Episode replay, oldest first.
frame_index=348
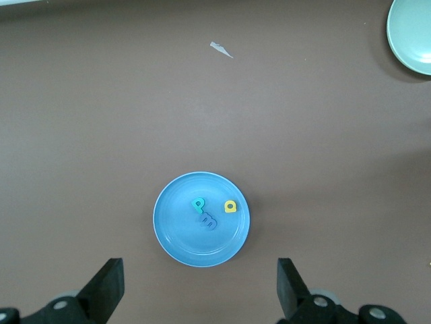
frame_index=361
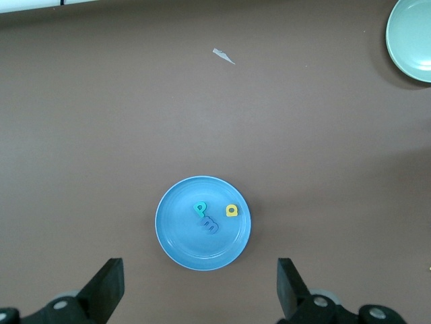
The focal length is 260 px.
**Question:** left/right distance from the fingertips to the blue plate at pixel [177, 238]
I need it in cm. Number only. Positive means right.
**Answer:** -7.6

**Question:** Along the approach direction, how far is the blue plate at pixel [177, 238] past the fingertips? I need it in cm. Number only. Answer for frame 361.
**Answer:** 38.2

